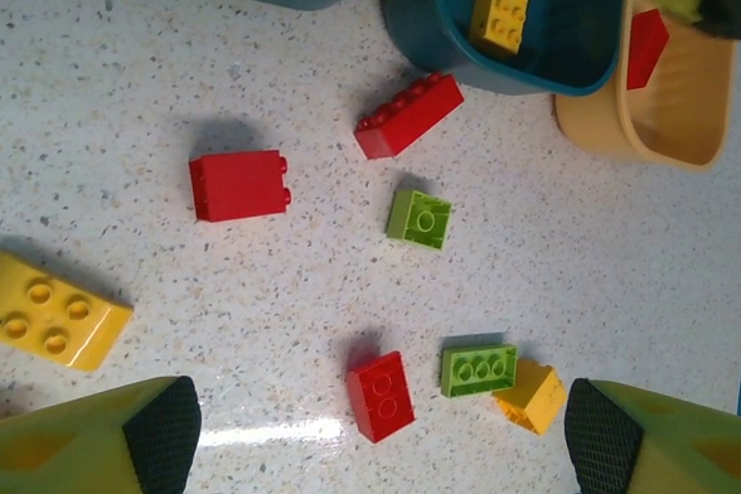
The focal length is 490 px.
To open up the sideways distance to the yellow lego near (32, 311), should the arm shift left or right as seen by the wrist camera?
Answer:
right
Advising a photographer using on-camera flash on two matching objects: which risks being underexposed, the small green lego near (471, 369) or the yellow lego near (32, 311)?
Answer:
the small green lego
Sorting by position in the frame with the lowest in the image listed first, which of the red lego near (402, 120) or the yellow lego near (32, 311) comes first?
Answer:
the yellow lego
If the rule is 'grab the yellow lego near (32, 311) unless it is farther from the camera than the small green lego near (471, 369)', should the yellow lego near (32, 311) be grabbed?
Answer:
yes
Scanning the image column by column from left to right, which do you reach first, the yellow lego near (32, 311) or the red lego near (402, 120)?
Answer:
the yellow lego
